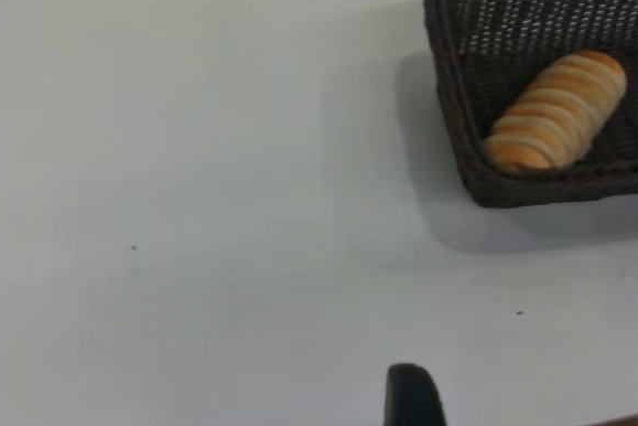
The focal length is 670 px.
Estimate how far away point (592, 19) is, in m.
0.56
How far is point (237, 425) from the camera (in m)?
0.47
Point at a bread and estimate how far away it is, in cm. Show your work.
Location: (555, 108)
Endpoints: (528, 88), (591, 145)
Size in pixels = √((591 − 528)² + (145 − 88)²) = 85 px
Physical size ≈ 6.4 cm
Distance from the camera = focal length × physical size ÷ size in pixels = 670 × 6.4 ÷ 85 = 50.4 cm
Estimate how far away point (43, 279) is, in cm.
52.1
